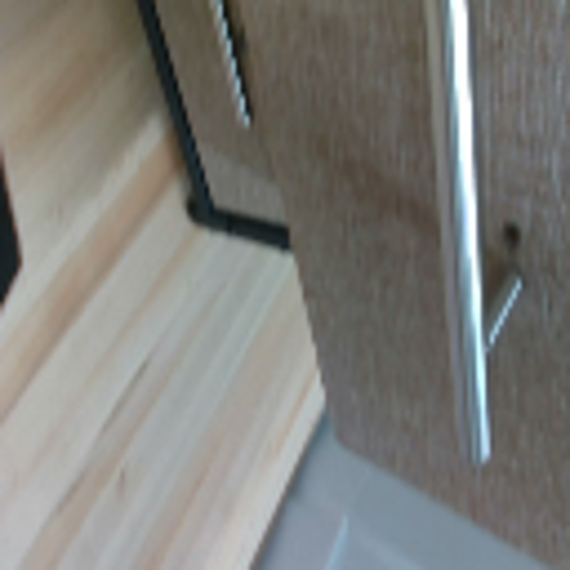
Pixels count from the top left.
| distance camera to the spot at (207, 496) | 55 cm |
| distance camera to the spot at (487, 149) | 18 cm |
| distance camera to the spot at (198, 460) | 53 cm |
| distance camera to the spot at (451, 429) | 26 cm |
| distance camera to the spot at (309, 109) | 22 cm |
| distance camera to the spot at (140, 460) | 48 cm |
